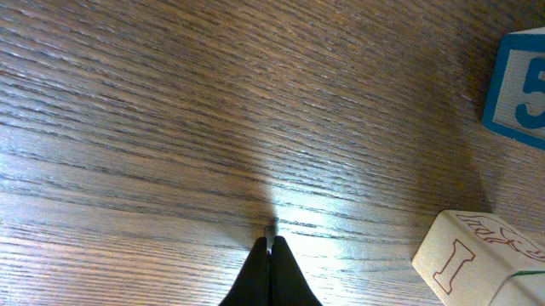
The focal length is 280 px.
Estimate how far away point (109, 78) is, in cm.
6.6
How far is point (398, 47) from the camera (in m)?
0.077
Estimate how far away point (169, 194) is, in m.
0.083
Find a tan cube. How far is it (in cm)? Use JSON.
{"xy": [479, 262], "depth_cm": 9.2}
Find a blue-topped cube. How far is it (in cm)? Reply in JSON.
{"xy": [513, 117], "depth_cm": 8.3}
